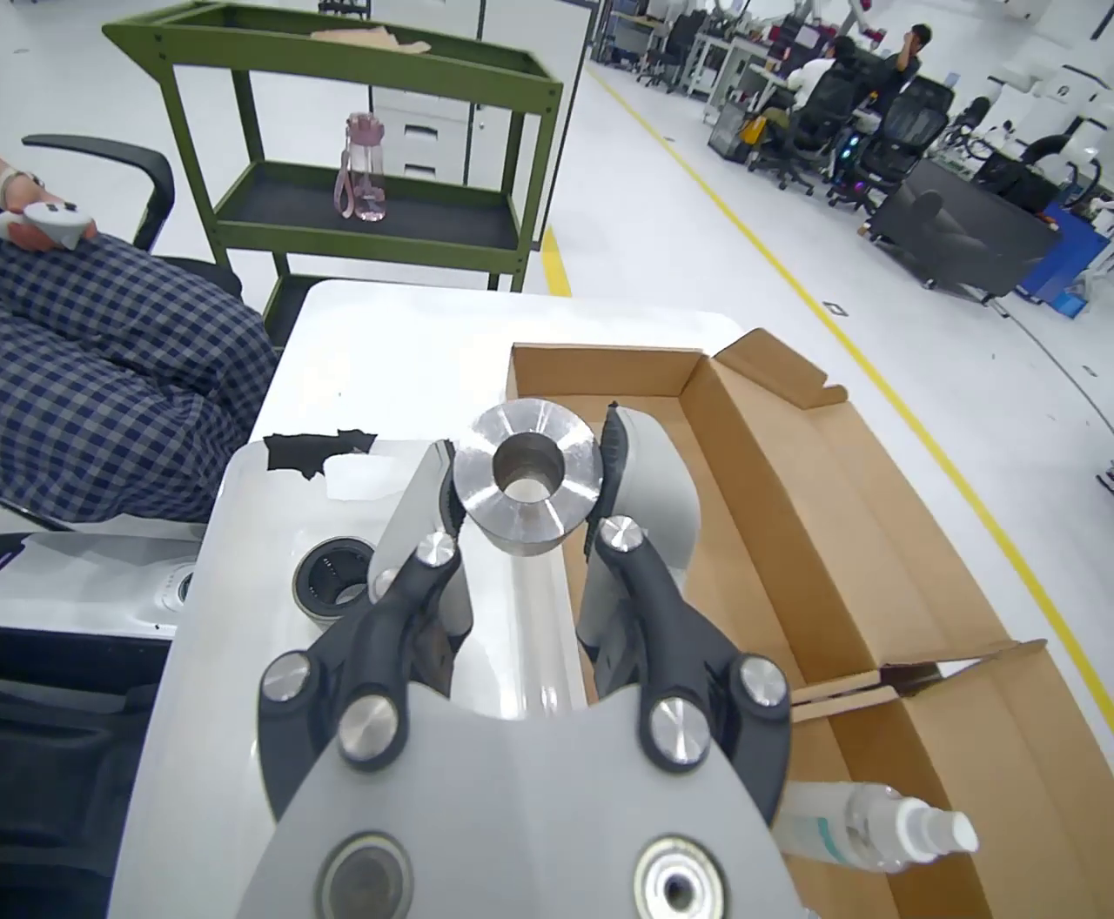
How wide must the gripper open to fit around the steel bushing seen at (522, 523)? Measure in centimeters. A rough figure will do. Roughly 4 cm.
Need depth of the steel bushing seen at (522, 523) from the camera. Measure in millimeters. Roughly 107 mm.
